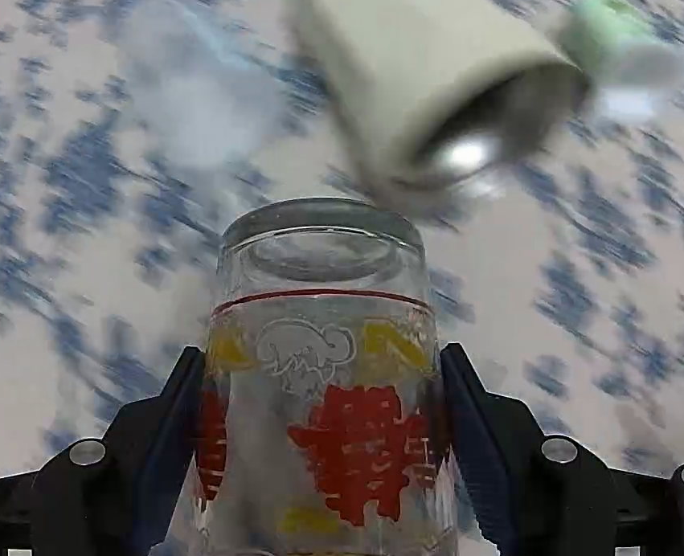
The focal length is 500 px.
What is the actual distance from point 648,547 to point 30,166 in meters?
0.282

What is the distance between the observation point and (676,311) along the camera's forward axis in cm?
21.1

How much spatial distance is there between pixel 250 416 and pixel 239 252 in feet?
0.120

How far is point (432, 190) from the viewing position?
0.210m

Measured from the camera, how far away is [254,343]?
0.096m

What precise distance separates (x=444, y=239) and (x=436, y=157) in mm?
37

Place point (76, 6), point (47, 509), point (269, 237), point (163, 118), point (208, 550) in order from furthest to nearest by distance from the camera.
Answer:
point (76, 6) > point (163, 118) > point (269, 237) > point (208, 550) > point (47, 509)

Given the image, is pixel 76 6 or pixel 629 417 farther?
pixel 76 6

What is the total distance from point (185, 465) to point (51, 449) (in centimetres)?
12.4

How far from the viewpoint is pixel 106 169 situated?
218 millimetres

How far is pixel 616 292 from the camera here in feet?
0.698

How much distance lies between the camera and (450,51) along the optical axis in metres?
0.146

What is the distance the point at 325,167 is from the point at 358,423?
15.7 centimetres

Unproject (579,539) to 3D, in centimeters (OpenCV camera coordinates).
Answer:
(3.5, 3.9, 5.9)

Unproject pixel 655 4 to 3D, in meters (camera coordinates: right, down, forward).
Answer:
(0.258, -0.213, 0.295)

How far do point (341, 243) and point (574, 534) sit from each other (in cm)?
7.2

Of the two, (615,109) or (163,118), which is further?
(615,109)

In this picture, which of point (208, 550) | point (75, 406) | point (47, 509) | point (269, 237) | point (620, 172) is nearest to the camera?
point (47, 509)

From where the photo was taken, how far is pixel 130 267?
7.99 inches

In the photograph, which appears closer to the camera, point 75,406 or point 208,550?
point 208,550

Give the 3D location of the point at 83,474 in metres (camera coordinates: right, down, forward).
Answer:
(-0.043, 0.034, 0.071)

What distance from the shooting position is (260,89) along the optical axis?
8.32 inches

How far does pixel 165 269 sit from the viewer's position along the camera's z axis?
8.02 inches
